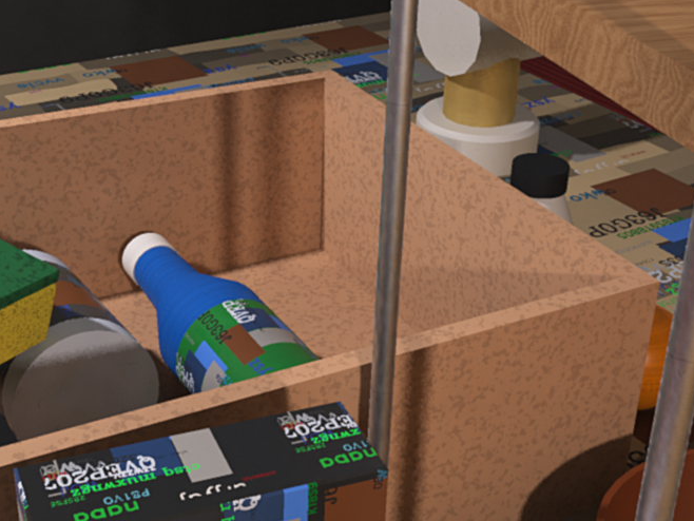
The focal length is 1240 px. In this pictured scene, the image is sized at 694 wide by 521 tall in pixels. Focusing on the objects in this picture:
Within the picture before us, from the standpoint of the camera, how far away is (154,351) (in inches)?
27.44

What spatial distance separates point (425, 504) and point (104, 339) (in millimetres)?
161

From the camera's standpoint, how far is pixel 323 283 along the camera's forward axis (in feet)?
2.538

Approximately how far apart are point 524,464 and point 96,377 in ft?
0.647

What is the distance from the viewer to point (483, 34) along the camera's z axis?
0.871 meters

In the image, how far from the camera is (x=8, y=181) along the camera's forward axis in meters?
0.688

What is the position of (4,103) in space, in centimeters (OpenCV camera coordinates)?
(-28.1, -12.9, 102.7)

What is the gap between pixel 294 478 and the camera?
1.158 feet

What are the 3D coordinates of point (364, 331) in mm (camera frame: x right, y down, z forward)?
(10, 42, 724)

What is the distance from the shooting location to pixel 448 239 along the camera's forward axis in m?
0.673

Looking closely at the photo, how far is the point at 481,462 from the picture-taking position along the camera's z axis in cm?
53.8

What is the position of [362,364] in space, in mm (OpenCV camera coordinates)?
(6, 40, 478)

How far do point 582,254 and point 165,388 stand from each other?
0.237 metres

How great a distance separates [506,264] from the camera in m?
0.629

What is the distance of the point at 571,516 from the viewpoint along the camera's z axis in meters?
0.588
